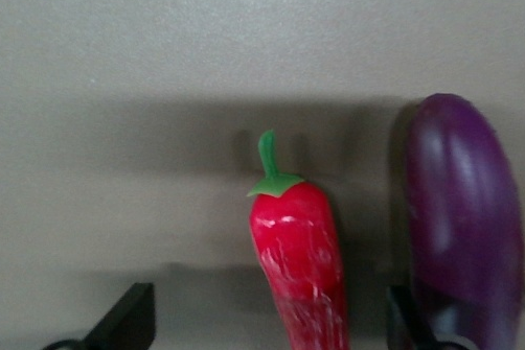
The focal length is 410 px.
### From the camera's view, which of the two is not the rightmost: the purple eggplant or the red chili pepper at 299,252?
The red chili pepper

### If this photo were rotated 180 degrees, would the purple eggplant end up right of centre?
No

